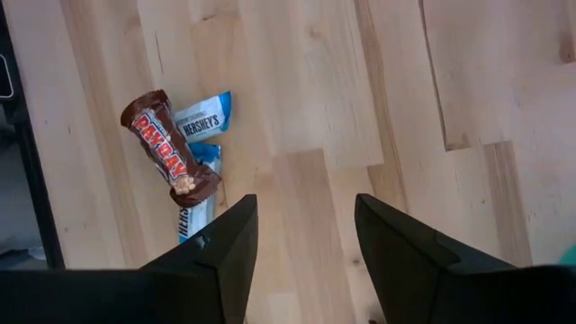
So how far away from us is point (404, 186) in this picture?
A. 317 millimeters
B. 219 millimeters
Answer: B
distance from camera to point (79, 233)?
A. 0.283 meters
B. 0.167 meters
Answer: A
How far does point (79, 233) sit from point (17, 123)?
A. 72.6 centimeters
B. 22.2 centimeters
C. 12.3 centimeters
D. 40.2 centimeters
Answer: C
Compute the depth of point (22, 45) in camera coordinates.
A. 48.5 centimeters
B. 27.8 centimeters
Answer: B
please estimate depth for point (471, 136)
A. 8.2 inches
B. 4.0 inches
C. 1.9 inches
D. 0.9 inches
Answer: A
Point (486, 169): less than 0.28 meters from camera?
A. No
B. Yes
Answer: B
